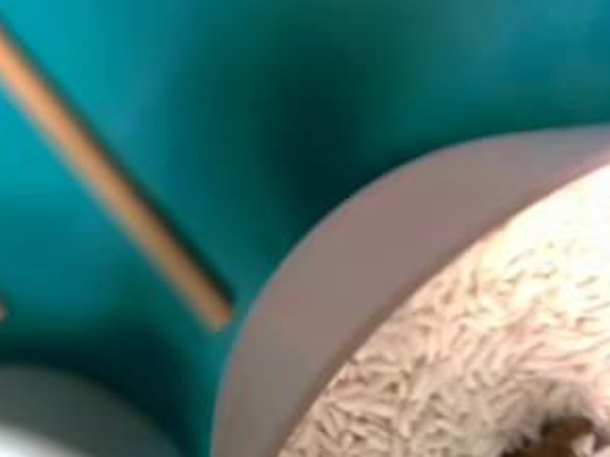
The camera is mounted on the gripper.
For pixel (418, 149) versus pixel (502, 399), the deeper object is pixel (418, 149).
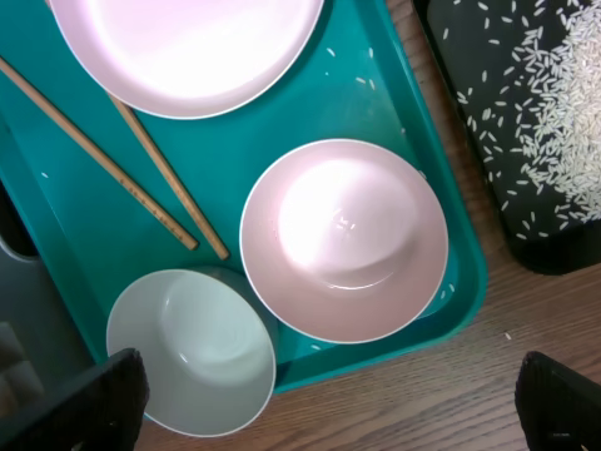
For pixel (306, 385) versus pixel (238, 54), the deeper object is pixel (306, 385).
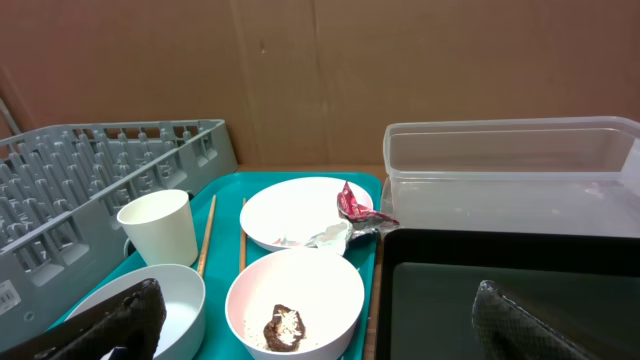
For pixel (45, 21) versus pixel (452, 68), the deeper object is pixel (45, 21).
